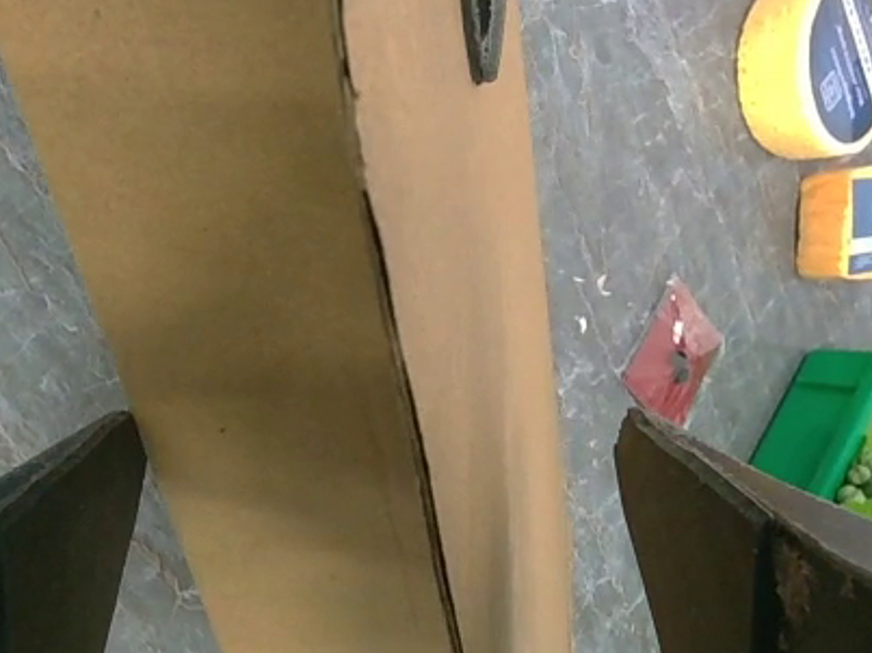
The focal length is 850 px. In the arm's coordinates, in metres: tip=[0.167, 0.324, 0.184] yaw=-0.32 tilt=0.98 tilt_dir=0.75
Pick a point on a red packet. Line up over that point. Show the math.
Red packet: pixel (680, 347)
Going straight down, the gripper lands at: (84, 356)
Gap right in the image ≈ 0.329 m
Gap up in the image ≈ -0.015 m
Image right, in the arm's axes = (cos(yaw), sin(yaw)) = (cos(-0.32), sin(-0.32)) = (0.949, -0.315)
Image up, in the arm's axes = (-sin(yaw), cos(yaw)) = (0.315, 0.949)
Move = gap right * image right + gap up * image up = 0.329 * (0.949, -0.315) + (-0.015) * (0.315, 0.949) = (0.307, -0.118) m
Target = tip + move = (0.167, 0.324) + (0.307, -0.118) = (0.474, 0.206) m
Distance to move = sqrt(0.307^2 + (-0.118)^2) = 0.329 m
Lined up before moving (within 0.02 m)? 0.329 >= 0.02, so no
